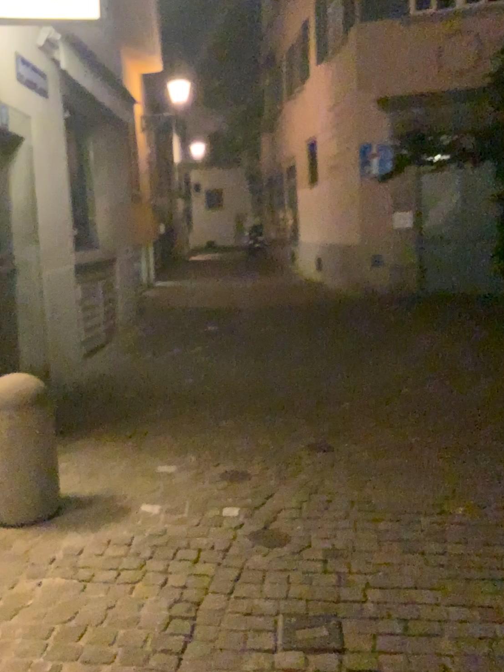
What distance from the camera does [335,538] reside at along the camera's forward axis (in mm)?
3426

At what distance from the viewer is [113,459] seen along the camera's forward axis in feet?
14.6

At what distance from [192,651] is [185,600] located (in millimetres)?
334

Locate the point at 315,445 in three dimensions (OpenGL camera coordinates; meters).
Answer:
(0.40, -0.70, -4.73)

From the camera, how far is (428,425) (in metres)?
5.06

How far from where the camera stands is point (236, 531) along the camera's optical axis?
3493 millimetres

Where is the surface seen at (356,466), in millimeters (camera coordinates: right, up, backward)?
(611, -764, -4366)

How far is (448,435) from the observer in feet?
15.9

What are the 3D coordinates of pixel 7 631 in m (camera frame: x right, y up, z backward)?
(-0.86, -1.04, -2.62)

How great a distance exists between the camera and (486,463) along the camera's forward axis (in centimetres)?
438

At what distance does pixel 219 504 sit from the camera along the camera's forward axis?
12.5 feet

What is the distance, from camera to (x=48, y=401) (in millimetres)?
3619

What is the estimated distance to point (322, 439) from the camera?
15.9 feet
